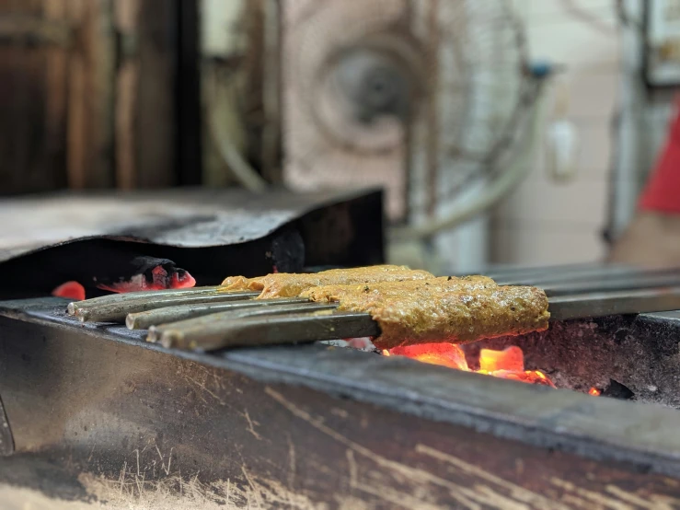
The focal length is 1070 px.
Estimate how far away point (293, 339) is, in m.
0.762
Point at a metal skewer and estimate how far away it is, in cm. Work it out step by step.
Location: (153, 305)
Edges: (75, 316), (258, 292)
Size in the image = sqrt((258 - 75)**2 + (316 - 292)**2) = 185 px
Real size ~ 14.0 cm
Distance = focal length * real size / size in the image = 1070 * 14.0 / 185 = 81.0 cm
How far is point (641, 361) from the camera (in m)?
0.921
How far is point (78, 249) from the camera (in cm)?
96.6
